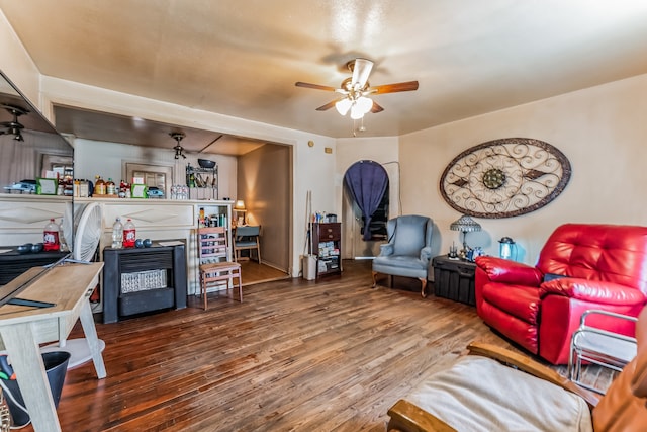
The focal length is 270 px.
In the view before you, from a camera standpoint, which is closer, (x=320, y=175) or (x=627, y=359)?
(x=627, y=359)

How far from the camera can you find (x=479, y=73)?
2521 millimetres

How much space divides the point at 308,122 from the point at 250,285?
2646 mm

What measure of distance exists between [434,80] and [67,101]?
12.2 ft

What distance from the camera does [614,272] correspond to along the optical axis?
7.22 ft

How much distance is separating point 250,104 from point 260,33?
4.73 feet

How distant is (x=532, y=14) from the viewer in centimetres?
174

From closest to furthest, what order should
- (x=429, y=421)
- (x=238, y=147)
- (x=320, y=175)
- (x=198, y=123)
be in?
(x=429, y=421)
(x=198, y=123)
(x=320, y=175)
(x=238, y=147)

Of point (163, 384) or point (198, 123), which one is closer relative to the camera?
point (163, 384)

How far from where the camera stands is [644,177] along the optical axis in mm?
2510

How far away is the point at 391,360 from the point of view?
2102mm

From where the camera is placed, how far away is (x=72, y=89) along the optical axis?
2.74 meters

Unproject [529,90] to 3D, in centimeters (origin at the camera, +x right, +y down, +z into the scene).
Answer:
(223, -136, 288)

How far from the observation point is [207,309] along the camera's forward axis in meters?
3.13

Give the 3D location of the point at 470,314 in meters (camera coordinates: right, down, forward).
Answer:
(1.68, 1.12, 3.03)

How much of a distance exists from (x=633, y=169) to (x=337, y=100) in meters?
2.94

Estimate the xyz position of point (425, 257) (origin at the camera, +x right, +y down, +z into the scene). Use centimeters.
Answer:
(142, 58, 372)

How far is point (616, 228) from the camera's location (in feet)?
7.69

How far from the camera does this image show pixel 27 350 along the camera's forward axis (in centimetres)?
105

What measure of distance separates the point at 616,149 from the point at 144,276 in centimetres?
517

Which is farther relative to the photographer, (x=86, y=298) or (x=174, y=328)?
(x=174, y=328)

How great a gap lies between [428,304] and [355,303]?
91 centimetres

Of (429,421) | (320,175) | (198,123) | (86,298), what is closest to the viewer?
(429,421)
